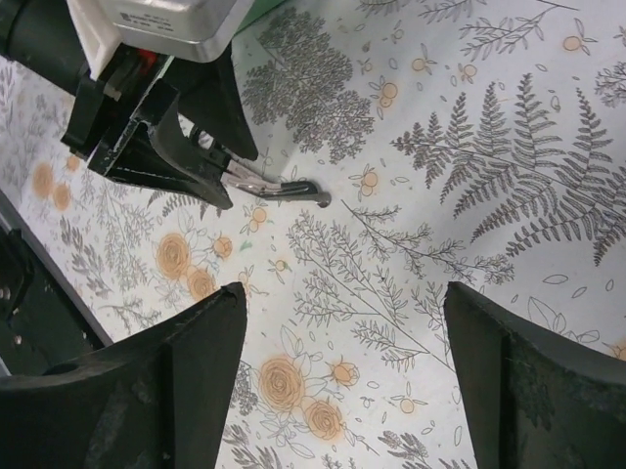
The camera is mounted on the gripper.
> For this image, determine the depth of the point at (373, 198).
[a] 160 millimeters [b] 282 millimeters [c] 90 millimeters [d] 500 millimeters
b
> What's the spatial distance between the point at (335, 215) and the point at (8, 86)?
[a] 287 millimeters [b] 464 millimeters
b
> distance camera the point at (335, 215)
[a] 297 millimeters [b] 571 millimeters [c] 1095 millimeters
a
> Distance between the point at (373, 198) and the point at (44, 344) please
[a] 396 millimeters [b] 749 millimeters
a
> What distance separates the point at (26, 135) from the camera?
[a] 1021 millimeters [b] 501 millimeters [c] 245 millimeters
b
> Give me the depth of the point at (44, 344).
[a] 288 millimeters [b] 465 millimeters
b
